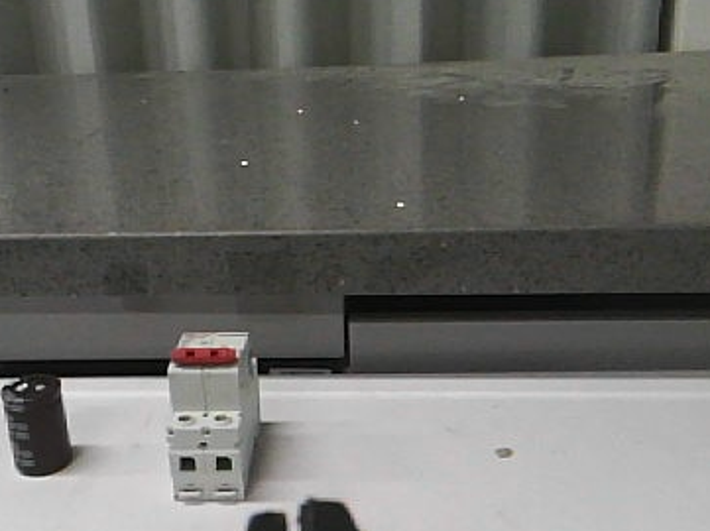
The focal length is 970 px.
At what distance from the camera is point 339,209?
59.1 centimetres

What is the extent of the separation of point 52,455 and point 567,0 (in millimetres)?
776

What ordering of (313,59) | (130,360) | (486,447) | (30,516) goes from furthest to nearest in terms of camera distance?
(313,59) > (130,360) > (486,447) > (30,516)

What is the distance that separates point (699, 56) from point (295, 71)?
1.366ft

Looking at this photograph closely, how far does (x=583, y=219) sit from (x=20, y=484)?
33.8cm

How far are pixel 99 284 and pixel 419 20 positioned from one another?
0.600 metres

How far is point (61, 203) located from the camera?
61.6cm

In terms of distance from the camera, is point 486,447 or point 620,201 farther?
point 620,201

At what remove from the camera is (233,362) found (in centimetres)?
46.2

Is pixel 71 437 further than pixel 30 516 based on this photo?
Yes

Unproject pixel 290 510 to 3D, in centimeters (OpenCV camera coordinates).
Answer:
(-3.1, 11.8, 46.1)

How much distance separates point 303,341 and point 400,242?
0.094 metres

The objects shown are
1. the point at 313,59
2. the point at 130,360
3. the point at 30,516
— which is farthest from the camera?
the point at 313,59

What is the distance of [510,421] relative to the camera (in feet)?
1.758

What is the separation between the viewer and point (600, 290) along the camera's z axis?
1.824ft

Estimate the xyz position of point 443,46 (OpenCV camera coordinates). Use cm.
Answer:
(9.5, -23.8, 108.2)

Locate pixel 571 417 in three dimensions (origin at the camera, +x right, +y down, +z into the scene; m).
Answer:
(0.119, 0.084, 0.539)

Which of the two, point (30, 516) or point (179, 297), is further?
point (179, 297)

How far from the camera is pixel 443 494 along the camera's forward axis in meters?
0.472

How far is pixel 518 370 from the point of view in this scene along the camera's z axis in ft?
1.964

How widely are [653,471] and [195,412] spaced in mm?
229

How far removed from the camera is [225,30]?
109.2 cm

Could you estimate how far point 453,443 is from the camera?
51.5cm
